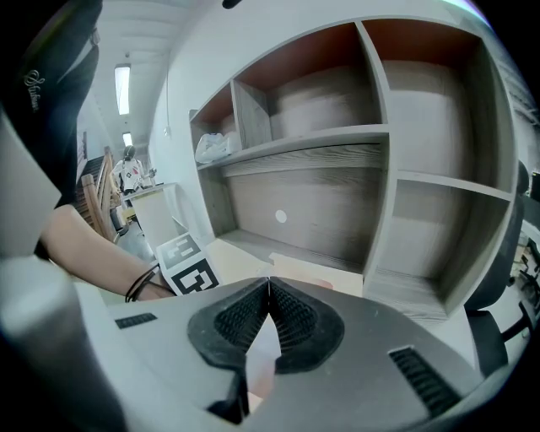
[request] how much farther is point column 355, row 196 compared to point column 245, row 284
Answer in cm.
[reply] Roughly 19.1 centimetres.
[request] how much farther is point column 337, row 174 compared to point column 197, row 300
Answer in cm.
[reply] Roughly 22.7 centimetres.
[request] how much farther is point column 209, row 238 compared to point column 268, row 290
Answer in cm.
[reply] Roughly 50.7 centimetres.
